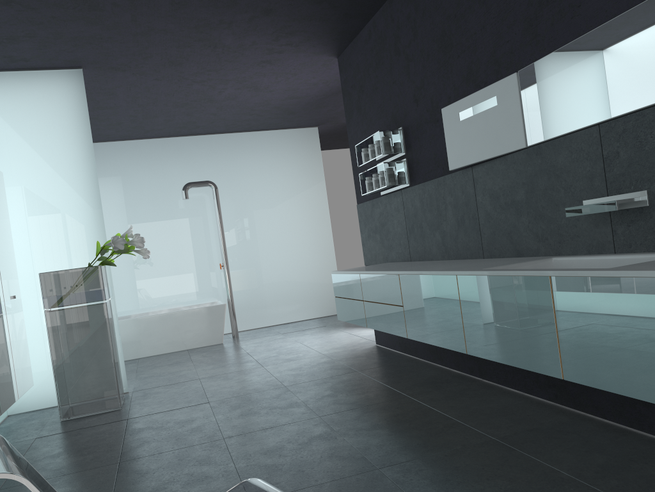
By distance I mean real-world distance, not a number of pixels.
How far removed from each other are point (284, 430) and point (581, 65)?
10.7ft

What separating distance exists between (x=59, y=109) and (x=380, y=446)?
522 cm

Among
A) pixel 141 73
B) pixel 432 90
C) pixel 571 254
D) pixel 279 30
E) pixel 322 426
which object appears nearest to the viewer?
pixel 571 254

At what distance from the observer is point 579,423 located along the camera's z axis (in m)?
3.68

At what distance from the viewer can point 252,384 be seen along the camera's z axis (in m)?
6.15

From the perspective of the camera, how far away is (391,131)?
5.87 metres

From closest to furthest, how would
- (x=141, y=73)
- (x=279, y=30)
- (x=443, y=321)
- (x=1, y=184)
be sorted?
(x=443, y=321), (x=1, y=184), (x=279, y=30), (x=141, y=73)

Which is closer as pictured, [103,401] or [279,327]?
[103,401]

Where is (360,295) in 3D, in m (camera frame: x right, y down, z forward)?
(0.33, 0.37, 5.60)

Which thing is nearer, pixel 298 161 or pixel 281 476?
pixel 281 476

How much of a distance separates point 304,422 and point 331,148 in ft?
34.0

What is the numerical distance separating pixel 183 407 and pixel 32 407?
2027 mm

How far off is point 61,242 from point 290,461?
4147mm

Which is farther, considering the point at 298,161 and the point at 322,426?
the point at 298,161

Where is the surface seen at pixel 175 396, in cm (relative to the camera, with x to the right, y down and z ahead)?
(-163, 148, 608)

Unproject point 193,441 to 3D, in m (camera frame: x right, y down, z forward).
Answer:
(-1.05, 1.43, 4.44)

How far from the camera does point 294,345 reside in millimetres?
8326

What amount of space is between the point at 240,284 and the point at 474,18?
7369 millimetres

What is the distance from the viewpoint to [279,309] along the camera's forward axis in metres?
11.0

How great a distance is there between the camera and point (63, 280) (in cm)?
569

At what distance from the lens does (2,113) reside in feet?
20.6

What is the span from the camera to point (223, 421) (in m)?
4.85

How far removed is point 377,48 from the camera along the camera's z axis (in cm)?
621
